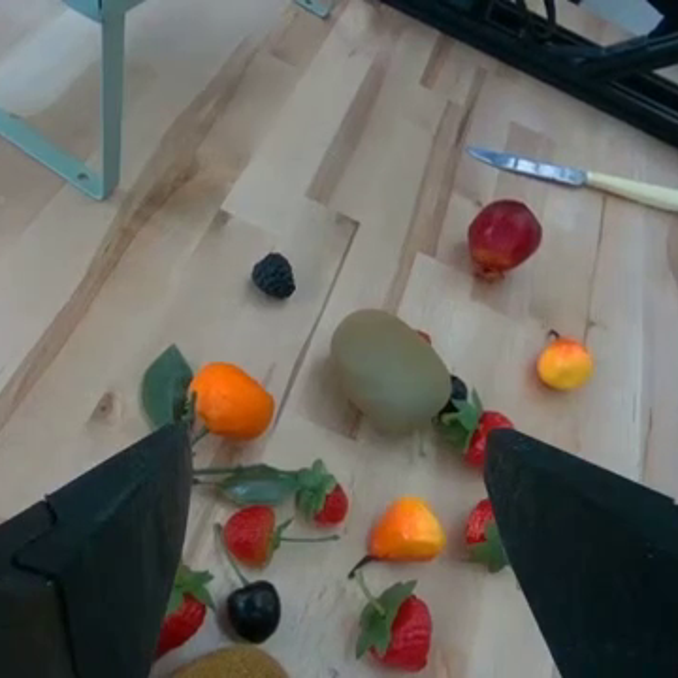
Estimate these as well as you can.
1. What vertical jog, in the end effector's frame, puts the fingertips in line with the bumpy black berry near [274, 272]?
26 millimetres down
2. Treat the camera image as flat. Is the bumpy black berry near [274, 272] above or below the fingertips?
above
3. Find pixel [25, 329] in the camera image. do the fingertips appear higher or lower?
lower
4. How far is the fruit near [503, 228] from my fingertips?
about 336 millimetres
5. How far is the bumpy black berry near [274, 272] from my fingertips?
about 255 millimetres
